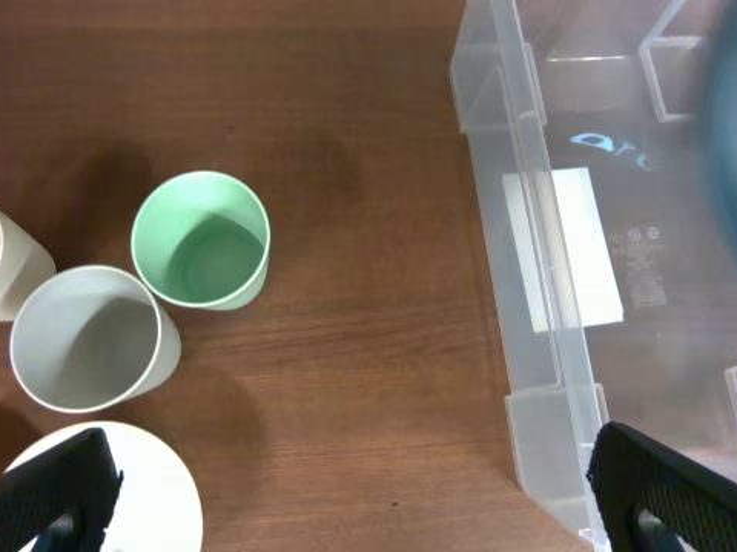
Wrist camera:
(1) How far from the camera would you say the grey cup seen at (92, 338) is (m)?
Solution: Close to 0.322 m.
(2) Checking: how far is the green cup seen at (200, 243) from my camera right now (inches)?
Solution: About 13.8 in.
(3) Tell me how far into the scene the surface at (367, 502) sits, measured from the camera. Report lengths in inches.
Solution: The depth is 13.0 in.
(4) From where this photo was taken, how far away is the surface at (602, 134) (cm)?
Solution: Somewhere near 41.3 cm.
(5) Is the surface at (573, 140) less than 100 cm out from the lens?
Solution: yes
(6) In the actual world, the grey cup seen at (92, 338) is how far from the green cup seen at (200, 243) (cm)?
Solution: 9.4 cm or so.
